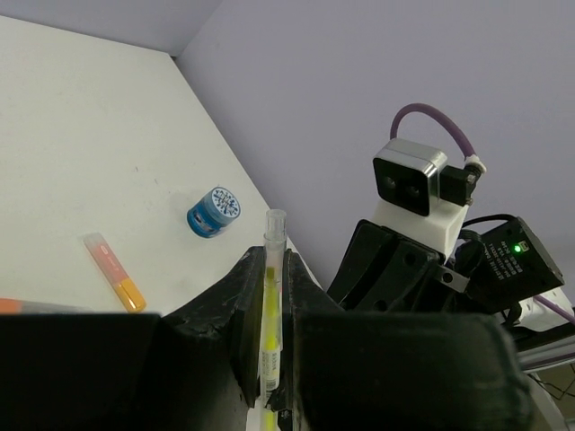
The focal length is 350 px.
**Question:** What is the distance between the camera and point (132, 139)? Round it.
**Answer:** It's roughly 61 cm from the lens.

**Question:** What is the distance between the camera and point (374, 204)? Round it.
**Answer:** I'd say 77 cm.

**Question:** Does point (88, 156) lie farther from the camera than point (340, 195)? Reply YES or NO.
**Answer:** NO.

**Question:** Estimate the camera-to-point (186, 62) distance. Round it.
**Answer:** The depth is 89 cm.

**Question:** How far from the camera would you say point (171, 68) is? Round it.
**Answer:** Its depth is about 83 cm.

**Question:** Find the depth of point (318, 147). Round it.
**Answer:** About 79 cm from the camera.

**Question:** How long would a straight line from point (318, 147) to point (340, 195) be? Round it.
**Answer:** They're about 12 cm apart.

